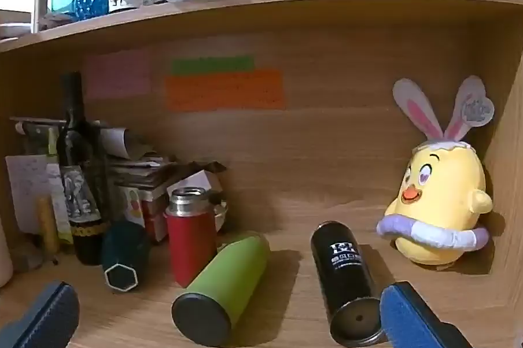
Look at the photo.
Operator: If a robot told to pick up whichever of the black lid located at 198,317 or the dark wine bottle located at 83,163 is on the left grabbed the wrong one, which did it grab?
Robot: The black lid
Operator: If the black lid located at 198,317 and the dark wine bottle located at 83,163 swapped places, would the black lid located at 198,317 end up farther right in the picture?
Robot: No
